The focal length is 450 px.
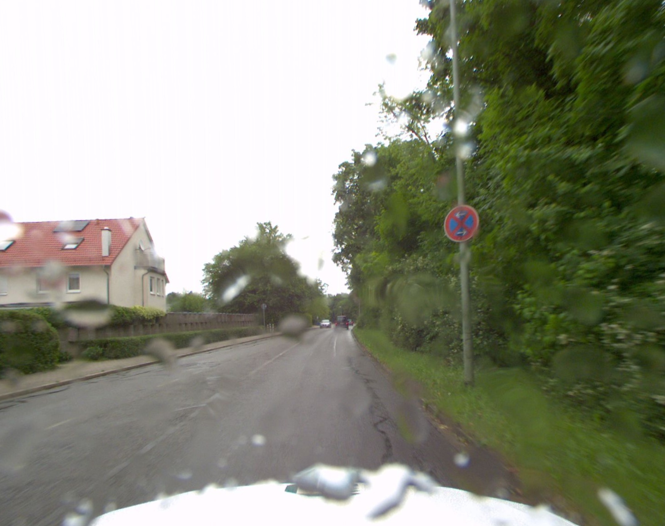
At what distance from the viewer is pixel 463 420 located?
5.65 metres

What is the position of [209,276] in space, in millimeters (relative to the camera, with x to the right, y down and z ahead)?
(-16316, 1880, 58151)

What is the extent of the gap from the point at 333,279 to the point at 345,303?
2671mm

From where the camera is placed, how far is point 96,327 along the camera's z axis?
1854 centimetres

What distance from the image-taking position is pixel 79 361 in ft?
56.1

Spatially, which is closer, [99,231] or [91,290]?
[91,290]

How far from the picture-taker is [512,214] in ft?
21.0

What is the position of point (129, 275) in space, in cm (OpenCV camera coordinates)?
(-1538, 106, 3319)

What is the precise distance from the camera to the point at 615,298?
170 inches

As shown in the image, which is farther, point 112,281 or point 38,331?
point 112,281

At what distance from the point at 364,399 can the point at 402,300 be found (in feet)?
22.6

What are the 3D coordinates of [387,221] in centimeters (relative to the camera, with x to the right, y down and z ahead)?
(297, -217, 2568)

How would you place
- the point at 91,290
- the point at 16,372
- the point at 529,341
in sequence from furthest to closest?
1. the point at 91,290
2. the point at 16,372
3. the point at 529,341

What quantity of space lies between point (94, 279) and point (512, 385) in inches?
1185

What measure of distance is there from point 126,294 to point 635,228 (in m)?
33.4

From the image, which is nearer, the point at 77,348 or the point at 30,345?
the point at 30,345

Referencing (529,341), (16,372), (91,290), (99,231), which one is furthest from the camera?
(99,231)

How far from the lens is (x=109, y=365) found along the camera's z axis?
50.6 ft

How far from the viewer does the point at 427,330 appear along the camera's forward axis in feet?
42.1

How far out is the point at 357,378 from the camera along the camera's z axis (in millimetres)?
10600

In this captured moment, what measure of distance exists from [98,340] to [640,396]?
18.3m

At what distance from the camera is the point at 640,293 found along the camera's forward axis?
189 inches

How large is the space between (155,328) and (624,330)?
2312 cm
